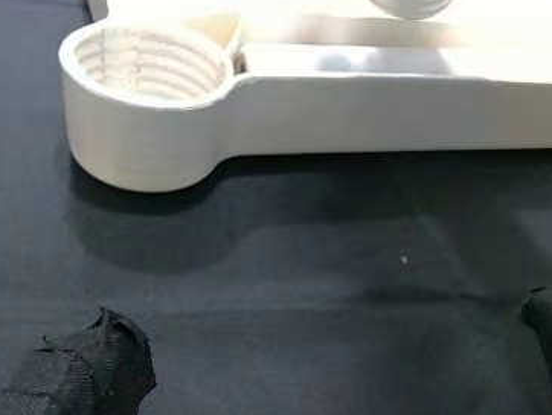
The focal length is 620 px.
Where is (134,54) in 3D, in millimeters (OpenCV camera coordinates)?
(-50, -55, 232)

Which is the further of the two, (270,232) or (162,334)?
(270,232)

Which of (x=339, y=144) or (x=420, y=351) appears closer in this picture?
(x=420, y=351)

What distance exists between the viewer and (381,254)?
0.21m

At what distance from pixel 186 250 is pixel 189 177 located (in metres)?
0.03

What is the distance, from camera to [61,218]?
0.19m

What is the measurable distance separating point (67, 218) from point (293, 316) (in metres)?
0.07

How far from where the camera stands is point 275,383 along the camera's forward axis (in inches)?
6.31

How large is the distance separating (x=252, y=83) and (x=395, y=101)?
0.06 metres

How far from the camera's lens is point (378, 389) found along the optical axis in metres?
0.17

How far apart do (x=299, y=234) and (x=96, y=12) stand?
0.14 meters

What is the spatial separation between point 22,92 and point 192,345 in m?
0.13

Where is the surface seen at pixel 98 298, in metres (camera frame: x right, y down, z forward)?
(-0.048, 0.025, 0.171)

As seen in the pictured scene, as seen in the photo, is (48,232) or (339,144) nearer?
(48,232)

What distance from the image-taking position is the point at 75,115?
20.4 cm

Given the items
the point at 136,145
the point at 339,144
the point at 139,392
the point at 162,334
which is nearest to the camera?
the point at 139,392

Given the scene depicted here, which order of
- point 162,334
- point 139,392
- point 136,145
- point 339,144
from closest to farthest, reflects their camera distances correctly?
point 139,392
point 162,334
point 136,145
point 339,144

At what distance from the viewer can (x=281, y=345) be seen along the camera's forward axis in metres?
0.17

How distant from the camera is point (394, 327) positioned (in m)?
0.18

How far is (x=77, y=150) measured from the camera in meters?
0.21

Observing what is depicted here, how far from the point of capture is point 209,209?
0.690ft

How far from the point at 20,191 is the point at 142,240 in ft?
0.14

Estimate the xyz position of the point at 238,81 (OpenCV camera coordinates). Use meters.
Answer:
(-0.012, -0.042, 0.213)
